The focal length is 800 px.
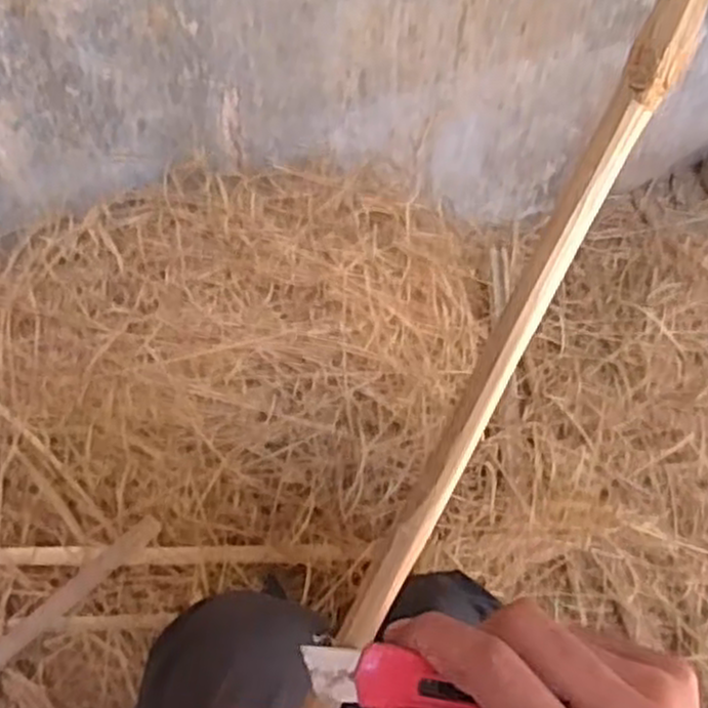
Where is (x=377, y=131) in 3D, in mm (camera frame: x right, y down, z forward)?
(32, -301, 1085)

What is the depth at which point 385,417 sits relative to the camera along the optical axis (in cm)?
96.1

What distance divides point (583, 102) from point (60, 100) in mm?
721

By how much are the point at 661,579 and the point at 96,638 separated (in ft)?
2.095

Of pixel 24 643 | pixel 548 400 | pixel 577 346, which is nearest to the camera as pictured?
pixel 24 643

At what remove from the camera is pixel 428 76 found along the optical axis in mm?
1046

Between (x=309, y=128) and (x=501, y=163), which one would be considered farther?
(x=501, y=163)

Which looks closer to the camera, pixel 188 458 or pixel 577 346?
pixel 188 458

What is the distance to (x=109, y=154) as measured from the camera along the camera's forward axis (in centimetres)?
96.5

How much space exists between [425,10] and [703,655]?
81.9 centimetres

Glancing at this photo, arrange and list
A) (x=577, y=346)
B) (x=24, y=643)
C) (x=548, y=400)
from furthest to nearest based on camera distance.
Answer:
(x=577, y=346), (x=548, y=400), (x=24, y=643)

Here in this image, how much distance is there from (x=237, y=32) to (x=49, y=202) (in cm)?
30.6

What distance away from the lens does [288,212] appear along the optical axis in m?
1.007

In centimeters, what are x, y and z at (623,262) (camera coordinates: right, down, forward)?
(42.7, -14.4, 126.1)

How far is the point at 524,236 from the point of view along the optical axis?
51.11 inches

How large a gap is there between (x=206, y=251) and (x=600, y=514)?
0.548m

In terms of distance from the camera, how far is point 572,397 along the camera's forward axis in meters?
1.034

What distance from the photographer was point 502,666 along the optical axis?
0.266 metres

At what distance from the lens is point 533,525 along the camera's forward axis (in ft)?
2.891

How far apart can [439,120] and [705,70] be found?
0.434 m

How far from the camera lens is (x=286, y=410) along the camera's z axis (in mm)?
971

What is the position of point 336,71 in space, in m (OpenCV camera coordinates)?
(-0.021, -0.349, 0.993)

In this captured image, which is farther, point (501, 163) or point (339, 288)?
point (501, 163)
